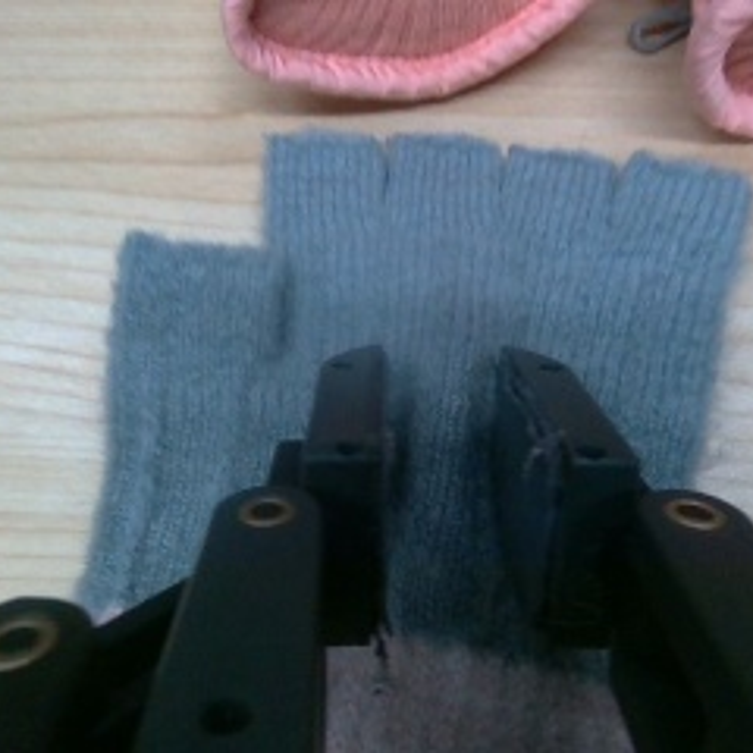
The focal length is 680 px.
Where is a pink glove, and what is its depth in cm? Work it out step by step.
Position in the image: (356, 48)
Edge pixels: (233, 50), (531, 50)
Size in pixels = 531 - 233 = 298 px
Physical size ≈ 6.5 cm
Distance from the camera = focal length × physical size / size in pixels = 680 × 6.5 / 298 = 14.8 cm
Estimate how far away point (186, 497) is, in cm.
9.2
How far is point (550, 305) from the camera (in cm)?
10.1
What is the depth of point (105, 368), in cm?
13.3
